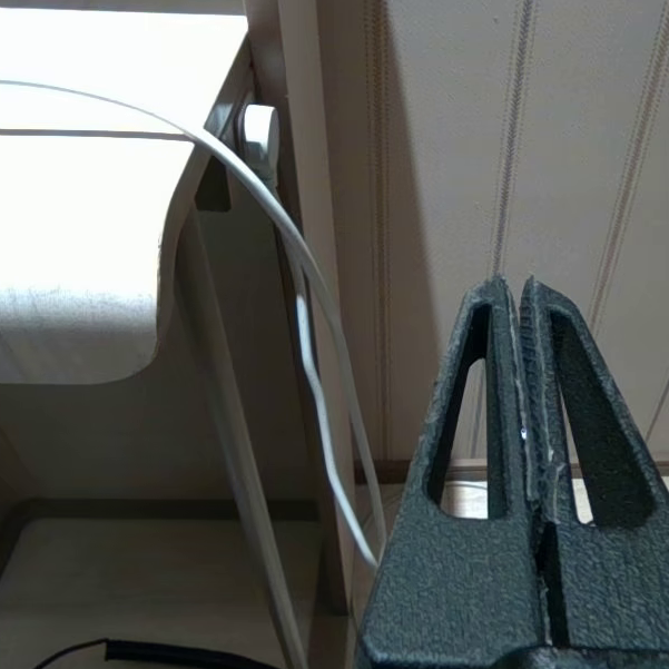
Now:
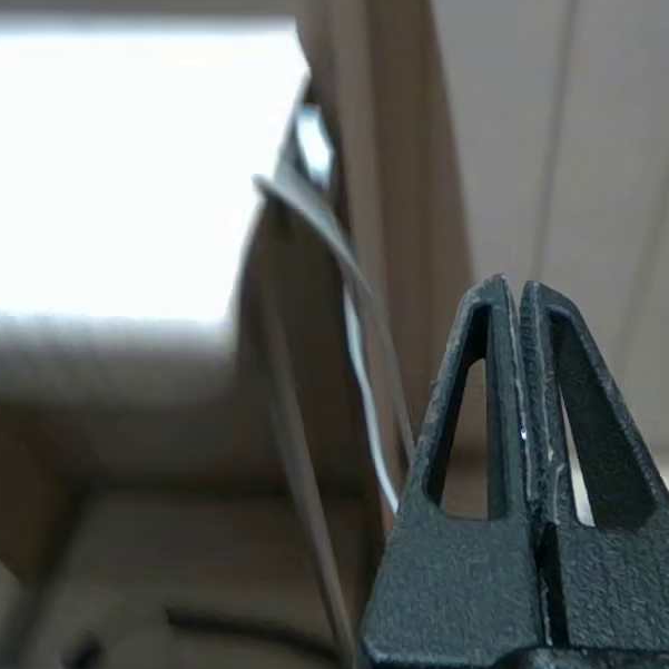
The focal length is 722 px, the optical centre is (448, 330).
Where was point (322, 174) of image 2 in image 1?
[264, 148]
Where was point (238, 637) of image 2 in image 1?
[184, 668]
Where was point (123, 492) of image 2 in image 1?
[59, 517]
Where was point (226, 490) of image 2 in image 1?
[171, 512]
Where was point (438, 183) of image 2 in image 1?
[391, 180]
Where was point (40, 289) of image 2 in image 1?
out of view
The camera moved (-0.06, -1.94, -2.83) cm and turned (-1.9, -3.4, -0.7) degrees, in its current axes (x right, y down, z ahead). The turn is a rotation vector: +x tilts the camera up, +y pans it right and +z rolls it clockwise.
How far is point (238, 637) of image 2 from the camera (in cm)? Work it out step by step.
Same point in image 1: (184, 668)
Lens distortion: small
Corrected for the turn = (184, 668) rotated by (1.9, 3.4, 0.7) degrees = (231, 630)
Disparity in x = 231 − 238 = -7 px, too small to triangulate
Estimated depth ≈ 91.8 cm
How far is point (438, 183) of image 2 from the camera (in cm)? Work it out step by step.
Same point in image 1: (391, 180)
Lens distortion: small
Corrected for the turn = (391, 180) rotated by (1.9, 3.4, 0.7) degrees = (436, 155)
Disparity in y = 155 − 183 = -28 px
Pixels from centre = 155 − 330 = -175 px
Depth = (focal length × move down − pixels from centre × move ahead) ÷ disparity = (722 × (-1.94) − (-175) × (-2.83)) ÷ (-28) = (-1400.68 − 495.25) ÷ (-28) = -1895.93 ÷ (-28) = 67.7 cm
